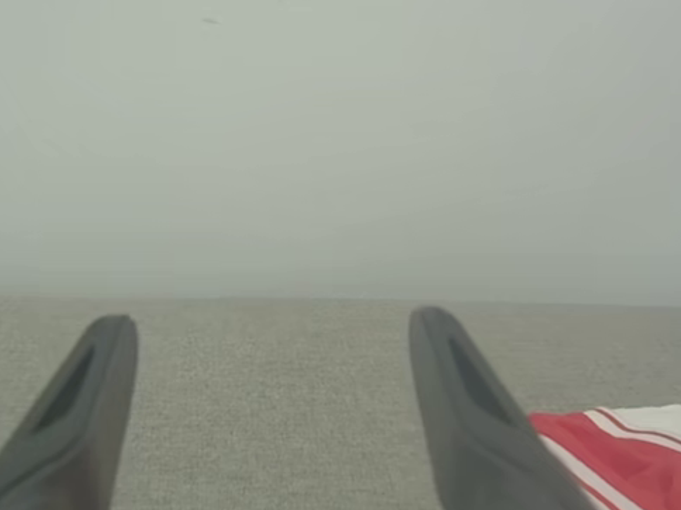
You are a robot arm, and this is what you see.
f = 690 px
Could you estimate how far point (165,87) is from the camera in centimeters? Tell me briefly.
Answer: Approximately 54.5 centimetres.
Which is the more distant of point (670,323) and point (169,374)? Tell me briefly.
Answer: Point (670,323), I'd say.
Do you think point (341,358) or point (434,56) is closer to the camera? Answer in a sentence.
Answer: I'd say point (341,358).
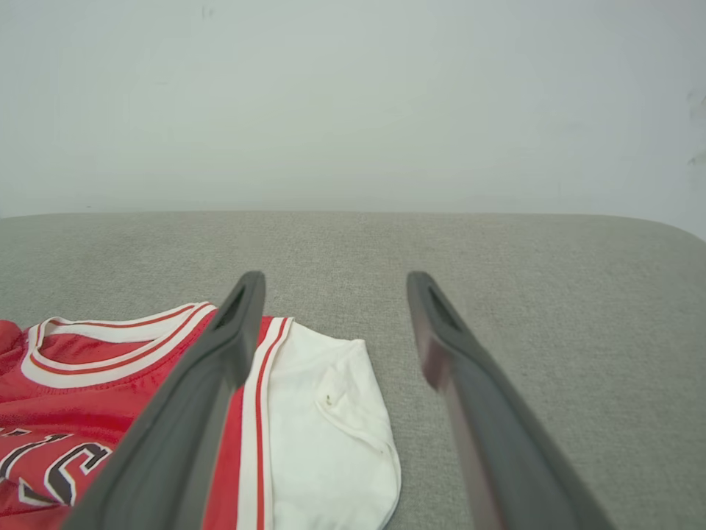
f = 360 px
Could you estimate how far point (596,131) is from the camera in centimeters? Tell me briefly.
Answer: Approximately 54.6 centimetres.
Which is the more distant of the jersey at pixel (83,397) and point (515,22)? Tell me briefly.
Answer: Point (515,22), I'd say.
Do you think point (192,144) or point (337,328) is closer to the camera? Answer in a sentence.
Answer: I'd say point (337,328).
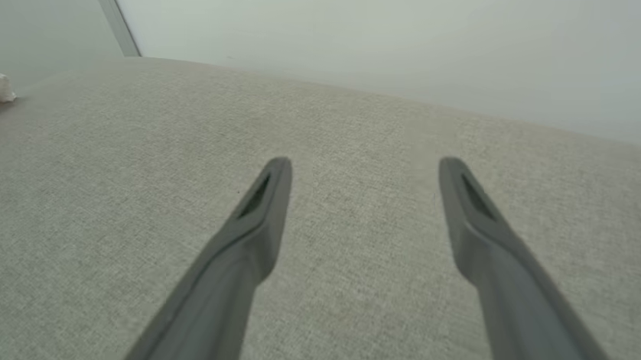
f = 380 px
Could you estimate how far point (320,128) is from the camera in centimeters? Tell me briefly.
Answer: Approximately 30.6 centimetres.
Which is the more distant of point (270,228) and point (213,336)? Tell me briefly.
Answer: Point (270,228), I'd say.
Do you think point (89,196) or point (155,134) is closer to the camera? Answer in a sentence.
Answer: I'd say point (89,196).
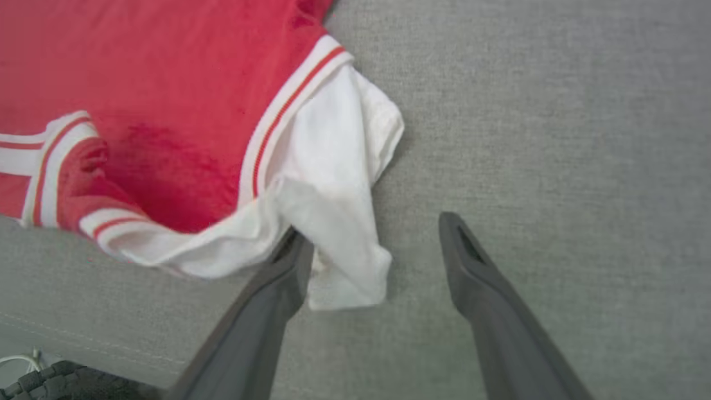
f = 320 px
Could you estimate how far point (512,146) is from the camera in centimeters? Tell me briefly.
Answer: Approximately 12.2 centimetres.
Which is the more distant of point (216,20) and point (446,234)? Tell me briefly.
Answer: Point (216,20), I'd say.
